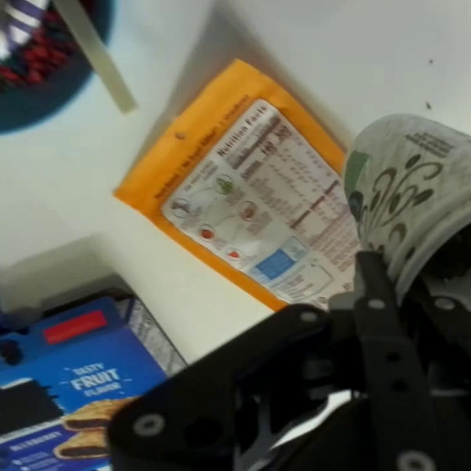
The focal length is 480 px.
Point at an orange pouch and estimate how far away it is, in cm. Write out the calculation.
Position in the image: (233, 184)
Endpoints: (212, 268), (319, 125)
Apparent size = √((319 − 212)² + (268 − 125)²) = 179 px
True size ≈ 13.9 cm
Distance = focal length × true size / apparent size = 480 × 13.9 / 179 = 37.3 cm
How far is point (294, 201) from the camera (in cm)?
34.5
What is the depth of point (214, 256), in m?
0.378
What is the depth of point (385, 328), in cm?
11.5
